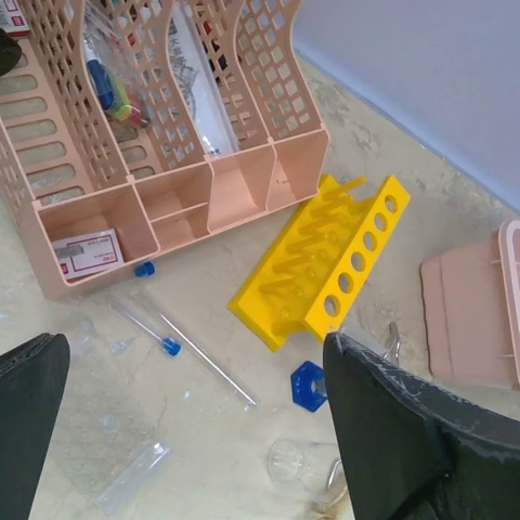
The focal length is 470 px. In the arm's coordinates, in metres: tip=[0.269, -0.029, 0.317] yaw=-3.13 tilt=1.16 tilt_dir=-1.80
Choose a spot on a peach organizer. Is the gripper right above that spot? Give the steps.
Peach organizer: at (91, 179)
Going straight down, the gripper lands at: (39, 372)
Gap right in the picture ≈ 0.028 m
Gap up in the picture ≈ 0.183 m
Picture right, in the arm's axes = (cos(yaw), sin(yaw)) = (cos(-3.13), sin(-3.13)) = (-1.000, -0.012)
Picture up, in the arm's axes = (-sin(yaw), cos(yaw)) = (0.012, -1.000)
Move = gap right · picture right + gap up · picture up = 0.028 · (-1.000, -0.012) + 0.183 · (0.012, -1.000) = (-0.026, -0.183) m
New position = tip + move = (0.269, -0.029) + (-0.026, -0.183) = (0.243, -0.212) m
Length of the move = √((-0.026)² + (-0.183)²) = 0.185 m
Lined up (within 0.02 m)? 0.185 ≥ 0.02, so no
